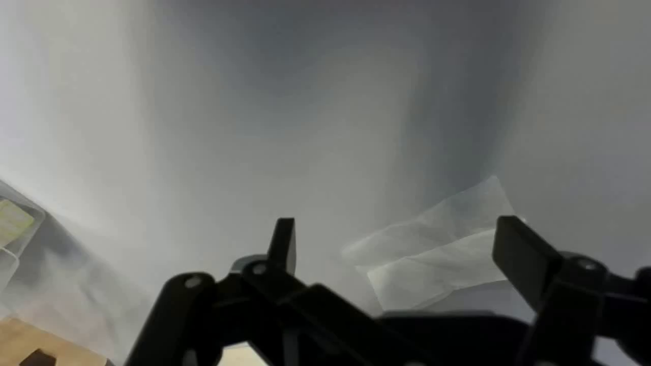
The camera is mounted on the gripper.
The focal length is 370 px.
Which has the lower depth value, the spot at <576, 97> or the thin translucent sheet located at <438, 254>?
spot at <576, 97>

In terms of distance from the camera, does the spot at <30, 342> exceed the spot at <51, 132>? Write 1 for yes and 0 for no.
1

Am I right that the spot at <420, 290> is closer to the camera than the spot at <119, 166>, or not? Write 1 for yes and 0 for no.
0

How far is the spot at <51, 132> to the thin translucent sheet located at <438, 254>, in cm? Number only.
38.7

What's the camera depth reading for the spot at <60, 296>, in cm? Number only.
45.6

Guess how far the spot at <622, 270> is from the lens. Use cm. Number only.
41.7

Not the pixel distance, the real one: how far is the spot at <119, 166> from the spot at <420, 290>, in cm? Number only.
33.7

